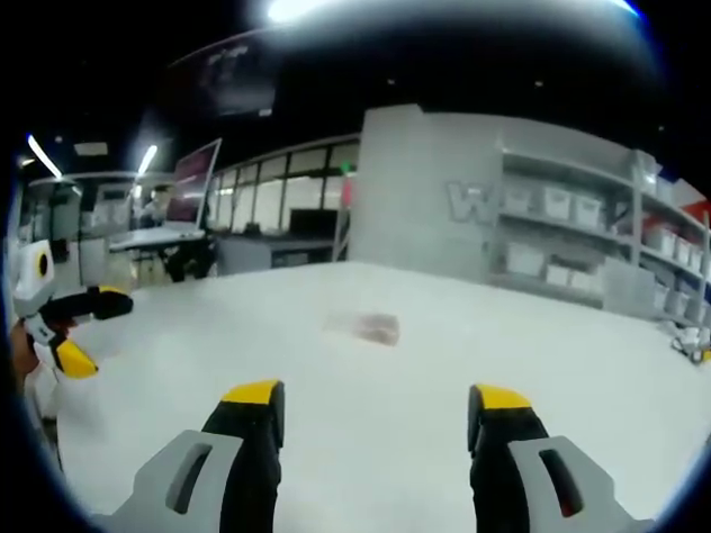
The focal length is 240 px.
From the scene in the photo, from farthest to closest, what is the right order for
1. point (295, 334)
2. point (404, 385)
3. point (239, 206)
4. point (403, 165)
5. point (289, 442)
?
1. point (239, 206)
2. point (403, 165)
3. point (295, 334)
4. point (404, 385)
5. point (289, 442)

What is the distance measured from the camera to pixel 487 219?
2.380m

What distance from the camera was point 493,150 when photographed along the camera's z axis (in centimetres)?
223.9

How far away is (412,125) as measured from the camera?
8.576 feet

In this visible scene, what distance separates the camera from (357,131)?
335.8 centimetres

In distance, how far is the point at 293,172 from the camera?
4.093 m

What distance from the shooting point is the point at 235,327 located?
1.124 ft

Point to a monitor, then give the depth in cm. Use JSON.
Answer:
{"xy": [191, 178], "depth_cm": 53.1}

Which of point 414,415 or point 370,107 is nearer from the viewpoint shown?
point 414,415

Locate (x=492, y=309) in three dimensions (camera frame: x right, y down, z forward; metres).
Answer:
(0.379, 0.119, 0.579)

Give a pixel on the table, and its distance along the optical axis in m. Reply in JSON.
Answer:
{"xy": [422, 448], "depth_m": 0.151}

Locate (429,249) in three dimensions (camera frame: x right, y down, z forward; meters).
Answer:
(0.862, -0.209, 2.706)

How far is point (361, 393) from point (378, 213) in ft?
9.296

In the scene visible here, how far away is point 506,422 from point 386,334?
0.982 ft

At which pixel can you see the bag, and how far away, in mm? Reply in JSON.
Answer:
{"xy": [363, 326], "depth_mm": 395}

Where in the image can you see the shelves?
(579, 223)

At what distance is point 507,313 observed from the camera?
554mm

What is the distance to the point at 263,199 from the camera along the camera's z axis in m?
4.467

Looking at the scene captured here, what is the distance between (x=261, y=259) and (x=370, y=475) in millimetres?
2310

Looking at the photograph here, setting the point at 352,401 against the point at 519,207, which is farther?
the point at 519,207

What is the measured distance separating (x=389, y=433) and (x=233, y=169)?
614.6cm
